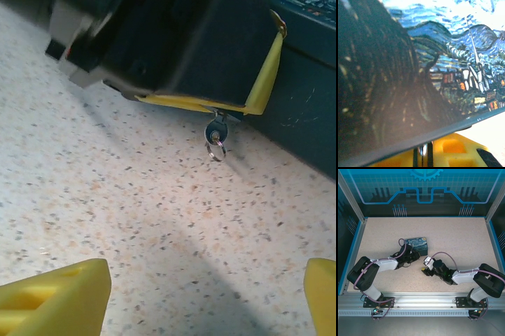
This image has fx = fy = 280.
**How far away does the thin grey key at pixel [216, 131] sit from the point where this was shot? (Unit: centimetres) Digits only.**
15.0

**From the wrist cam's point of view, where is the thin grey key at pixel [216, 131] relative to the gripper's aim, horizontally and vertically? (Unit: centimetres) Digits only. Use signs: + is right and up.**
(0.6, 2.5)

